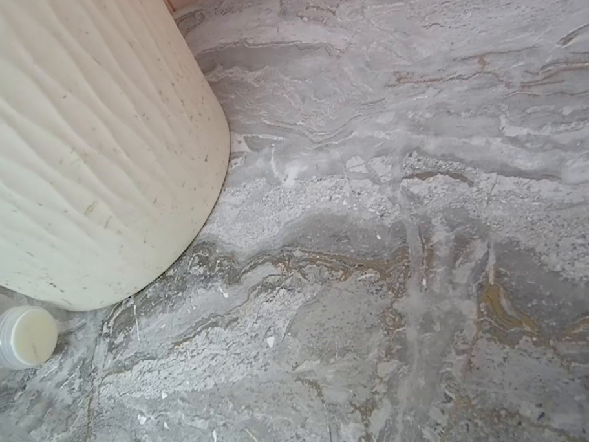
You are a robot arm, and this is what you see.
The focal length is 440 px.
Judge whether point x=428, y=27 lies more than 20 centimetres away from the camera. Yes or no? yes
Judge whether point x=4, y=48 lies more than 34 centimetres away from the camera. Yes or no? no
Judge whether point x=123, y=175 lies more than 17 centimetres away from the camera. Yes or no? yes
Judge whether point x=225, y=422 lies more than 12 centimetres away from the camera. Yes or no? yes
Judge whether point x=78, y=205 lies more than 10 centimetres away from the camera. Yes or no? yes
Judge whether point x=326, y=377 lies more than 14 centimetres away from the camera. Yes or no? yes
